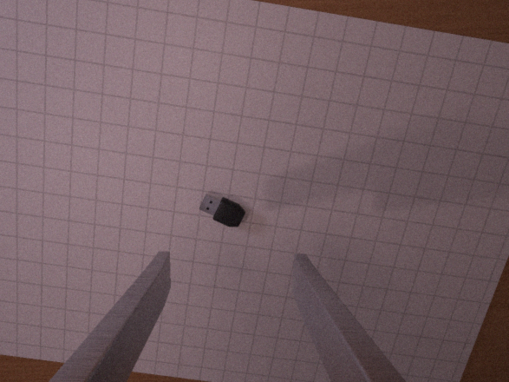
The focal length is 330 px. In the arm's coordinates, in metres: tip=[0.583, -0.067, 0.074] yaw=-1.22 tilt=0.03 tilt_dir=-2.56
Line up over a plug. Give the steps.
Plug: at (223, 210)
Going straight down, the gripper lands at: (231, 216)
Offset right in the picture ≈ -0.006 m
Offset up in the picture ≈ 0.004 m
Picture right, in the arm's axes = (cos(yaw), sin(yaw)) = (cos(-1.22), sin(-1.22)) = (0.344, -0.939)
Picture up, in the arm's axes = (-sin(yaw), cos(yaw)) = (0.939, 0.344)
Move = offset right × picture right + offset up × picture up = -0.006 × (0.344, -0.939) + 0.004 × (0.939, 0.344) = (0.002, 0.007) m
Target = tip + move = (0.583, -0.067) + (0.002, 0.007) = (0.585, -0.060) m
Distance to move = √(0.002² + 0.007²) = 0.007 m
Lined up to begin with (within 0.02 m)? 0.007 < 0.02, so yes
